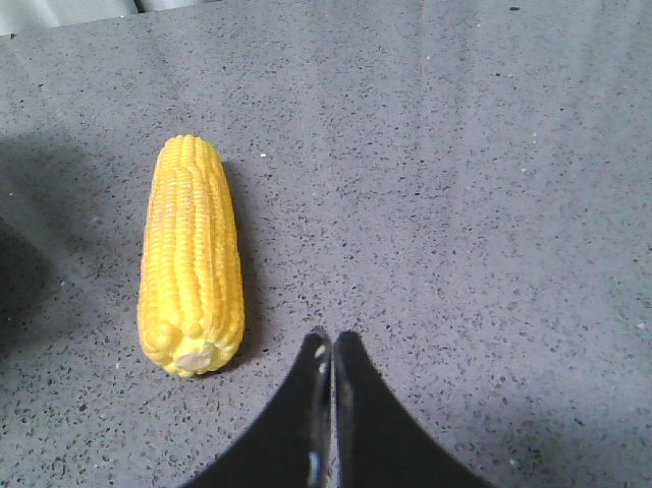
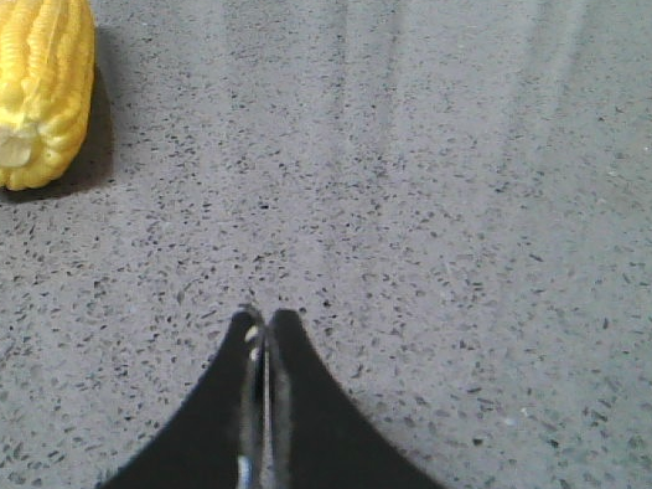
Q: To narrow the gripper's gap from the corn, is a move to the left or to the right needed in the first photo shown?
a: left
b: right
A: a
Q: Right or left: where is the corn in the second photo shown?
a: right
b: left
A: b
